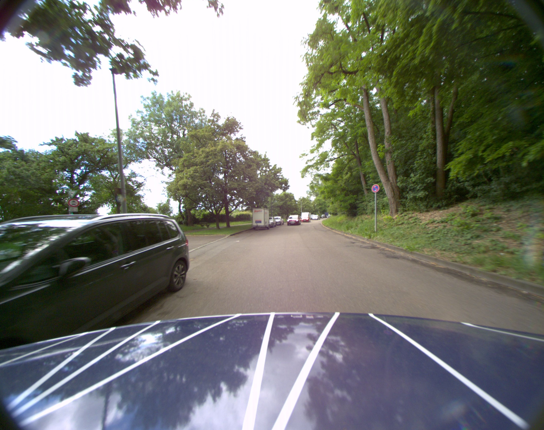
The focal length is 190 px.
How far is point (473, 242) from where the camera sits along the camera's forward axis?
19.0 ft

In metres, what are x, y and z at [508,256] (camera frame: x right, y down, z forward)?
(5.73, 0.97, 4.65)

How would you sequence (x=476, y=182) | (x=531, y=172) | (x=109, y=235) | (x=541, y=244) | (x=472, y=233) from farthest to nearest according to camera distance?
(x=476, y=182), (x=531, y=172), (x=472, y=233), (x=541, y=244), (x=109, y=235)

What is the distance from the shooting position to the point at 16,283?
1.67m

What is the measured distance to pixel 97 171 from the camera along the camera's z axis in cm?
1937

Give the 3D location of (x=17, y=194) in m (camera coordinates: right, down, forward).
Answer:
(-22.57, -1.97, 16.88)

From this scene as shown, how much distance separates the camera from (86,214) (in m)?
19.8

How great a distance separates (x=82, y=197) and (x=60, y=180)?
3.81 m

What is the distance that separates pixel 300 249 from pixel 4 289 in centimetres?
790

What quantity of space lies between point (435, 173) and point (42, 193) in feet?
107

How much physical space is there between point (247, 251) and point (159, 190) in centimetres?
2791

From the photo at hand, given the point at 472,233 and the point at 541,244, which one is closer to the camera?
the point at 541,244

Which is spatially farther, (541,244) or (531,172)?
(531,172)

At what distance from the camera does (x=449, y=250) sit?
19.3 feet

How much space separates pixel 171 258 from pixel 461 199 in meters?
12.5

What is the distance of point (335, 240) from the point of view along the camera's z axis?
11220 millimetres

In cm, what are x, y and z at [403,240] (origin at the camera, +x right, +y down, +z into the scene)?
(554, 98, 812)

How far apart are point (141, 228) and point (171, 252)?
32.3 inches

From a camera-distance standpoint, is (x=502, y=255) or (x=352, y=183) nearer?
(x=502, y=255)

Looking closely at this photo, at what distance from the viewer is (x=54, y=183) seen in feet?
54.6

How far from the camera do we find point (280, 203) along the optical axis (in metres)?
45.0

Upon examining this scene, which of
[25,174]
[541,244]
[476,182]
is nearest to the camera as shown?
[541,244]

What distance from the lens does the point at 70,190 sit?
60.4ft
